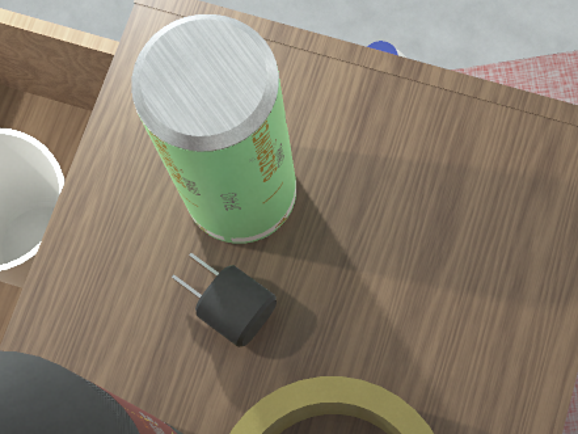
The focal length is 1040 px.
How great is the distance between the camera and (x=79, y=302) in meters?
0.491

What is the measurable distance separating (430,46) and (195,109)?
1.688m

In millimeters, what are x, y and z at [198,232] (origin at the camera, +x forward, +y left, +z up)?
(498, 43, -8)

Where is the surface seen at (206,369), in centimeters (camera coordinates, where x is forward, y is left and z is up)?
(47.9, 3.8, -7.0)

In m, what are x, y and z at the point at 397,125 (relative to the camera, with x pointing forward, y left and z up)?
(0.507, -0.053, 0.045)

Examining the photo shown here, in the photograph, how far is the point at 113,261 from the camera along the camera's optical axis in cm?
49.6

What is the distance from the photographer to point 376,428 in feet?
1.531

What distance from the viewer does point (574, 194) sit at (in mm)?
492

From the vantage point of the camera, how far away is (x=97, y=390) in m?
0.306

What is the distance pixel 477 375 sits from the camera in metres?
0.471

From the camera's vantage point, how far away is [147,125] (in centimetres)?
37.4

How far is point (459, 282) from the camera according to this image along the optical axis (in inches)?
19.04

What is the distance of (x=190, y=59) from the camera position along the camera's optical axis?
376 millimetres
